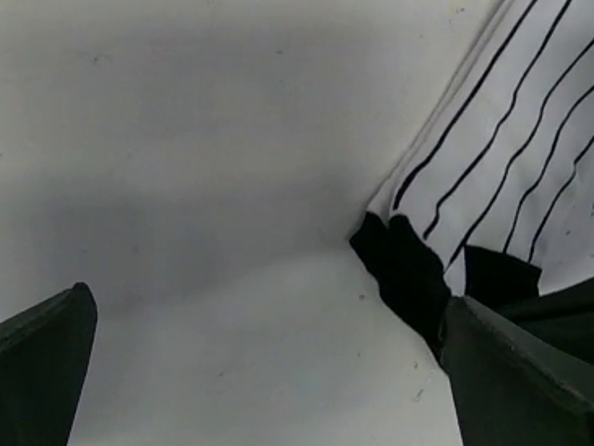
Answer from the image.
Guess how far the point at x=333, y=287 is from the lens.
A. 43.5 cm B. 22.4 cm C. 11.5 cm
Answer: B
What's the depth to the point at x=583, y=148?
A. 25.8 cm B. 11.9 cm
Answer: A
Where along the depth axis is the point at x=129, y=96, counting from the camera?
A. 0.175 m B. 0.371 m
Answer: A
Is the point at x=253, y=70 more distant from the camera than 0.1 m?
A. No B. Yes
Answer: B
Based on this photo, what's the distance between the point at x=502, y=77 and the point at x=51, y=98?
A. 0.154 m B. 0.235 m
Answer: A
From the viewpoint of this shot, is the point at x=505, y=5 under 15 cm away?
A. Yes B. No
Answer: B
